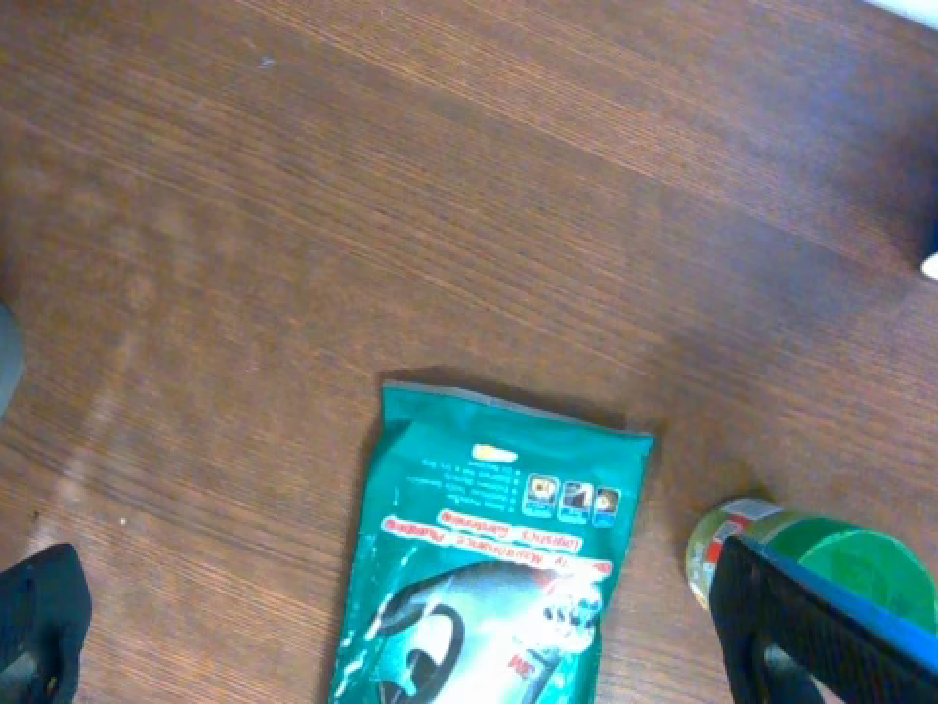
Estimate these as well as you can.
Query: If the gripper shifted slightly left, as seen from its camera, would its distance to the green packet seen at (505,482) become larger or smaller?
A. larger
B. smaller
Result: A
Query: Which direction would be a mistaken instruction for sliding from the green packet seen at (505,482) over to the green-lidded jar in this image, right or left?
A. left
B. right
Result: A
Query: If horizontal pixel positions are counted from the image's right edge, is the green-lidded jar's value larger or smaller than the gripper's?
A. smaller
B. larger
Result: A
